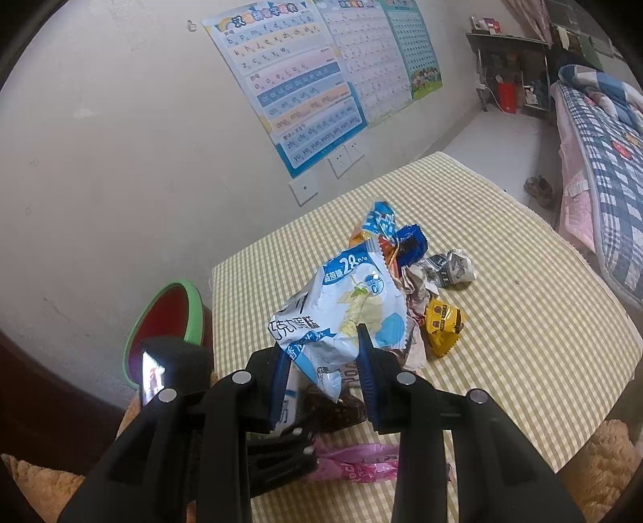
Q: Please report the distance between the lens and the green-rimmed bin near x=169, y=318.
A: 50.3 cm
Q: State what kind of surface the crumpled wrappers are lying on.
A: A table with a checked covering
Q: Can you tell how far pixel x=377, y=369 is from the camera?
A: 8.3 cm
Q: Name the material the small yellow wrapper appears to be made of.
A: Shiny plastic or foil
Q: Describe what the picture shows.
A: A black two-fingered gripper reaches toward a pile of crumpled snack wrappers on a table, with posters on the wall and a bed in the background.
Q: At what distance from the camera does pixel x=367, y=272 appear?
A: 11.6 cm
